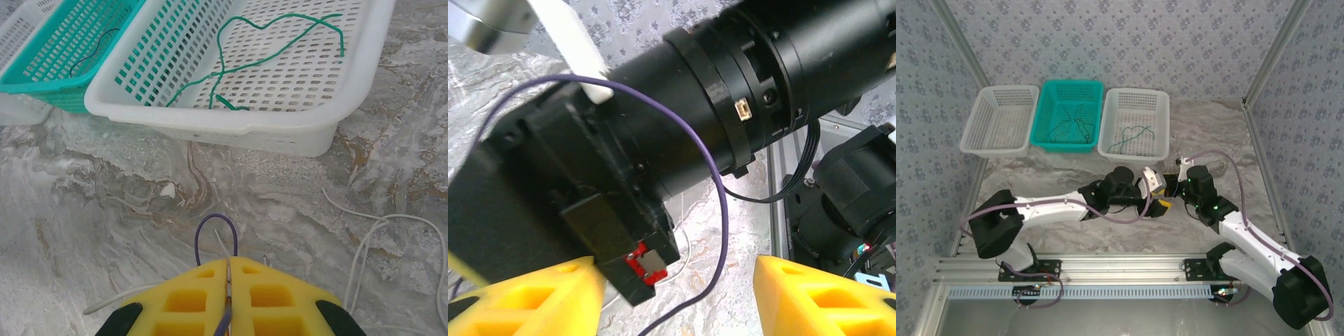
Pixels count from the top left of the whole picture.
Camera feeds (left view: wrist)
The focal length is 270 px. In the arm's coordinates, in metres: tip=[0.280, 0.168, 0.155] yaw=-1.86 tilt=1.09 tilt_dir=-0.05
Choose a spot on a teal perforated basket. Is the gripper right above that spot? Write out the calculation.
Teal perforated basket: at (42, 87)
Where the gripper would land: (306, 313)
Offset right in the picture ≈ -0.258 m
Offset up in the picture ≈ 0.254 m
Picture right, in the arm's axes = (cos(yaw), sin(yaw)) = (cos(-1.86), sin(-1.86)) = (-0.285, -0.958)
Picture up, in the arm's axes = (-sin(yaw), cos(yaw)) = (0.958, -0.285)
Move = offset right × picture right + offset up × picture up = -0.258 × (-0.285, -0.958) + 0.254 × (0.958, -0.285) = (0.317, 0.175) m
Target = tip + move = (0.280, 0.168) + (0.317, 0.175) = (0.597, 0.343) m
Distance to move = √(0.317² + 0.175²) = 0.362 m
Lined up (within 0.02 m)? 0.362 ≥ 0.02, so no
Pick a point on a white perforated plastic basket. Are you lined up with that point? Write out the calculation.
White perforated plastic basket: at (280, 133)
Where the gripper would land: (306, 313)
Offset right in the picture ≈ 0.019 m, after correcting for the viewing angle (in raw pixels, the point is left of the landing spot)
Offset up in the picture ≈ 0.083 m
Picture right, in the arm's axes = (cos(yaw), sin(yaw)) = (cos(-1.86), sin(-1.86)) = (-0.285, -0.958)
Picture up, in the arm's axes = (-sin(yaw), cos(yaw)) = (0.958, -0.285)
Move = offset right × picture right + offset up × picture up = 0.019 × (-0.285, -0.958) + 0.083 × (0.958, -0.285) = (0.074, -0.042) m
Target = tip + move = (0.280, 0.168) + (0.074, -0.042) = (0.354, 0.126) m
Distance to move = √(0.074² + (-0.042)²) = 0.085 m
Lined up (within 0.02 m)? 0.085 ≥ 0.02, so no
